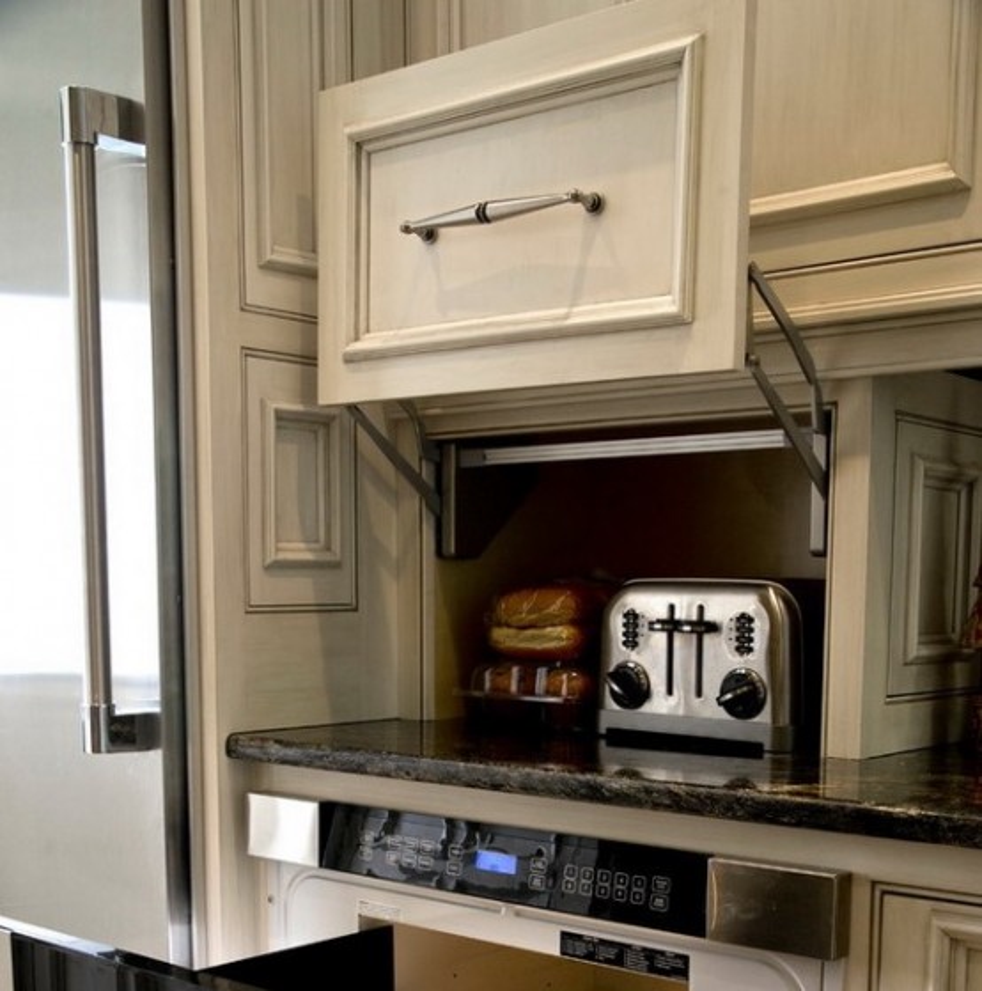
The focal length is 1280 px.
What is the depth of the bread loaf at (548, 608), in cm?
163.7
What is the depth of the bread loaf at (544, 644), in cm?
161.7
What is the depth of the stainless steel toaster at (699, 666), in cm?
140.1
